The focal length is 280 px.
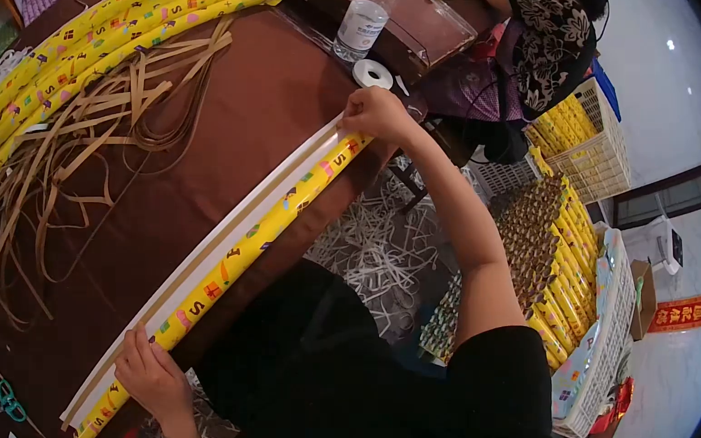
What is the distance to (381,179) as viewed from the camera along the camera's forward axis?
1.264m

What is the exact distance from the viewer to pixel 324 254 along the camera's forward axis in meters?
1.146

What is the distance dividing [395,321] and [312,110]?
106.3cm

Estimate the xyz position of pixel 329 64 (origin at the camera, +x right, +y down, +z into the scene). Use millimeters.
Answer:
(-30, -262, 421)

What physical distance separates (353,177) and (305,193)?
0.085m

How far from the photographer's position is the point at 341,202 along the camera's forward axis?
39.2 cm

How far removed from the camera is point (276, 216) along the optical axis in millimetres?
329

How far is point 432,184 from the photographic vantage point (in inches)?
13.64

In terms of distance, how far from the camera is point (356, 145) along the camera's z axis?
381 mm

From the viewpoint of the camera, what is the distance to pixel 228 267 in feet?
0.979

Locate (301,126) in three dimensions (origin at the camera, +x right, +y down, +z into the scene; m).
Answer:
(-0.069, -0.135, 0.386)

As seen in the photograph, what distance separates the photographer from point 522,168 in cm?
124.2

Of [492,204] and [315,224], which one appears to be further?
[492,204]

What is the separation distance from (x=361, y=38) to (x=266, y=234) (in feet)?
1.096

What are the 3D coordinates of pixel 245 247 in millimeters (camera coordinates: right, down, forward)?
(-122, 33, 309)

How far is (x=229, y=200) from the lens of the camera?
33.8 centimetres

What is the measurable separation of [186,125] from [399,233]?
107.3cm

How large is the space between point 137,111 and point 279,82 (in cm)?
22.1

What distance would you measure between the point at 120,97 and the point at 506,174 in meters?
1.582
